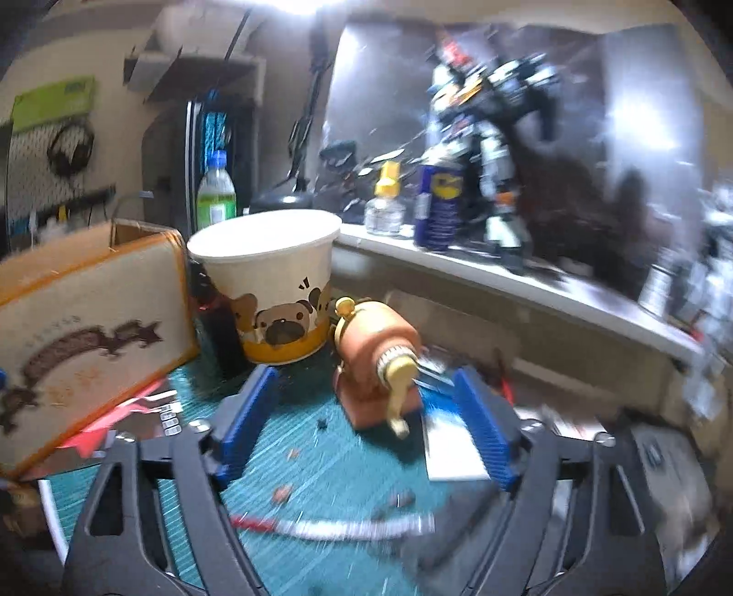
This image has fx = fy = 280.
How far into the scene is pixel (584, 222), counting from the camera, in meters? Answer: 0.283
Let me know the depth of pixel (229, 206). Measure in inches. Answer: 13.9
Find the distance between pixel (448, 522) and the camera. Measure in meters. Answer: 0.143
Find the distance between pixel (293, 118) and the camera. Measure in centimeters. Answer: 51.3
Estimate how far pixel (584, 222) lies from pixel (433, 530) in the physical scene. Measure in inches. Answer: 15.1
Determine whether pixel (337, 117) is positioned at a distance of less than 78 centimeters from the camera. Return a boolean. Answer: True
